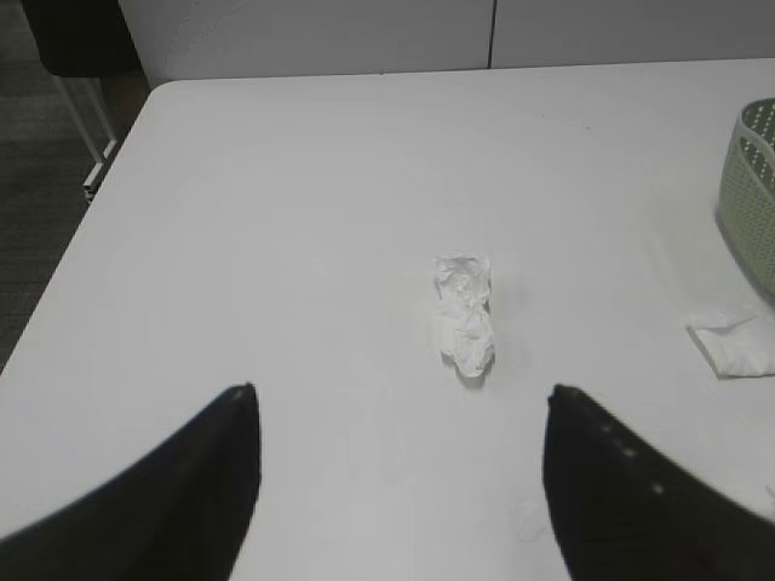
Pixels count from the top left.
Along the gripper's pointing direction, would the basket at column 746, row 196 lie beyond a 25 centimeters advance?

yes

Should you shift left or right to be lined up with the basket at column 746, row 196?

right

